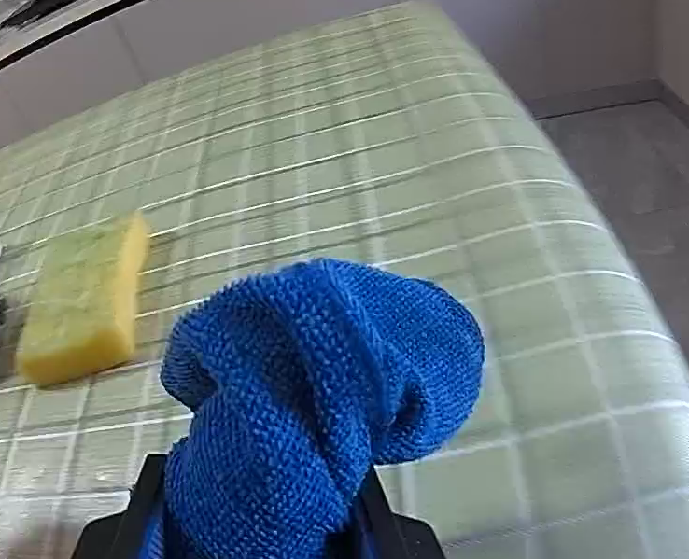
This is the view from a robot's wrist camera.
The green checked tablecloth located at <435, 204> — depth?
About 0.277 metres from the camera.
Is it more than 0.04 metres from the camera to the knotted blue knitted cloth located at <323, 419>? (yes/no)
yes
How far from the camera would you say the yellow-green rectangular sponge located at <87, 316> is?
0.245 metres, roughly.
how far between the green checked tablecloth located at <435, 204> and the spot at <442, 99>
I'd say 0.105 metres.
Which is more close to camera, the spot at <27, 348> or the spot at <684, 424>?
The spot at <684, 424>.
